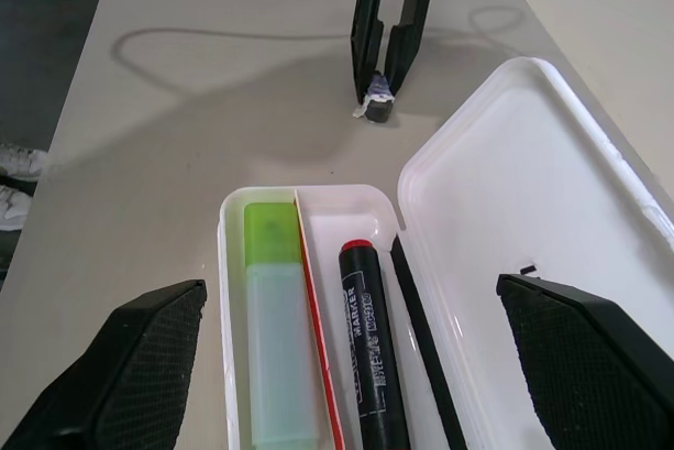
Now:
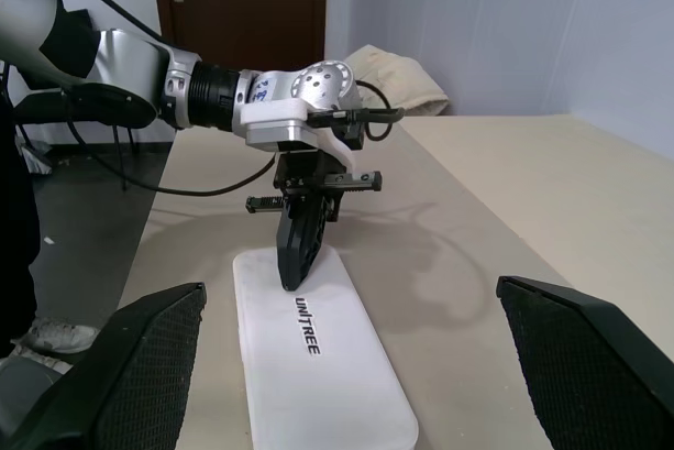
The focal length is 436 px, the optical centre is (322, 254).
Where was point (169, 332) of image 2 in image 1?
on the gripper
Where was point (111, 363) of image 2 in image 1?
on the gripper
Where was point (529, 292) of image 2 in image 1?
on the gripper
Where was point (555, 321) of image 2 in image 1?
on the gripper
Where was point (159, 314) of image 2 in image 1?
on the gripper
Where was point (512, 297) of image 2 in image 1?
on the gripper
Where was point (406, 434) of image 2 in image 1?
out of view
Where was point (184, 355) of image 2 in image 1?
on the gripper
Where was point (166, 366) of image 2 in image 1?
on the gripper
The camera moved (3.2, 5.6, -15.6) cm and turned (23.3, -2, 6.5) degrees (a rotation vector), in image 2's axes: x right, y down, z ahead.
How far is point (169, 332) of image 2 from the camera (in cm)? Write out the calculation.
In image 1: it moves with the camera, so can't triangulate
Estimated depth ~ 7.9 cm
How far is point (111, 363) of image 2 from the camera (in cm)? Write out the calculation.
In image 1: it moves with the camera, so can't triangulate
Estimated depth ~ 6.3 cm
